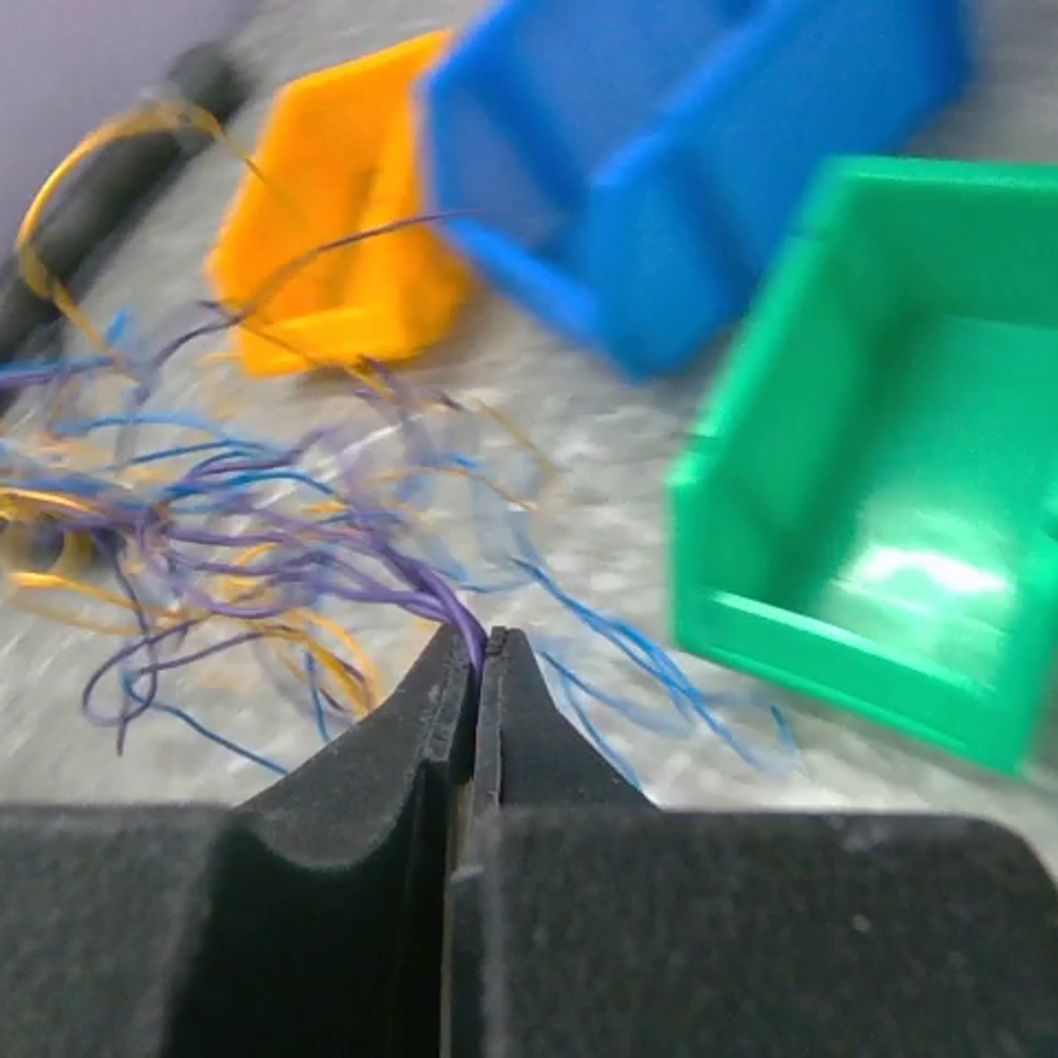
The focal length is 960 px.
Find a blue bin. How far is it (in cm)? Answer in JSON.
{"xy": [616, 214], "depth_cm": 35.3}
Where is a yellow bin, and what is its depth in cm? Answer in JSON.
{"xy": [342, 318], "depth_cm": 49.9}
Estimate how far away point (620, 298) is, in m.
0.381
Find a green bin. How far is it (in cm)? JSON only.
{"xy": [973, 336], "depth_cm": 37.2}
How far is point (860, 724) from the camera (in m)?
0.330
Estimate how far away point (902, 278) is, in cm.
37.0
